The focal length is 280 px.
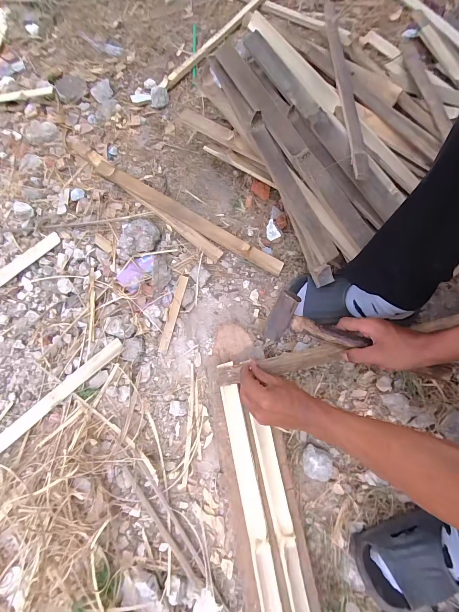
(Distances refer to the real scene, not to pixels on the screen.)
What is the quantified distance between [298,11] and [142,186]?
26.72 inches

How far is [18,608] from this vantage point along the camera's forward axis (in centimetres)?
44.7

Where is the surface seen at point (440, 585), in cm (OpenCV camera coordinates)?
(29.8, 39.4, 40.0)

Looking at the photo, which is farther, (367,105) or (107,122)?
(107,122)

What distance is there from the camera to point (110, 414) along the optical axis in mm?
537

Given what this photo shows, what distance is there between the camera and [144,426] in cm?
53.5

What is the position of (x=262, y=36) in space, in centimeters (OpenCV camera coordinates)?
(6.2, -51.1, 53.8)

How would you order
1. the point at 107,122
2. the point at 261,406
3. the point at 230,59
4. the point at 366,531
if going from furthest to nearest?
the point at 107,122 → the point at 230,59 → the point at 366,531 → the point at 261,406

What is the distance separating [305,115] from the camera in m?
0.538

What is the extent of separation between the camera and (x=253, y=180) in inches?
24.58

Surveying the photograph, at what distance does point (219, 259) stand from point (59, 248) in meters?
0.360

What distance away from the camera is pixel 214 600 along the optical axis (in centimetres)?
44.4

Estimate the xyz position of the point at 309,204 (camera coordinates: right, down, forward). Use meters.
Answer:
(0.146, -0.186, 0.519)

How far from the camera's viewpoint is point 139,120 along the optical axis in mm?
715

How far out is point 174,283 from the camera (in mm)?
615

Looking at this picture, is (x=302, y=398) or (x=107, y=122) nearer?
(x=302, y=398)

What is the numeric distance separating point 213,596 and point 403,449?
40.0cm

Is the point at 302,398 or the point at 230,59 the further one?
the point at 230,59

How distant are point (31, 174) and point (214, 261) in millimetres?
501

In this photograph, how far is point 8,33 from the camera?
31.08 inches

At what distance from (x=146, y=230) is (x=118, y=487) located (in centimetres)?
50.2

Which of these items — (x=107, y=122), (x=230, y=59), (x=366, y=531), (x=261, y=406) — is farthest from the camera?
(x=107, y=122)

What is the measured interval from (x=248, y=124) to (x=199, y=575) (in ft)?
2.604
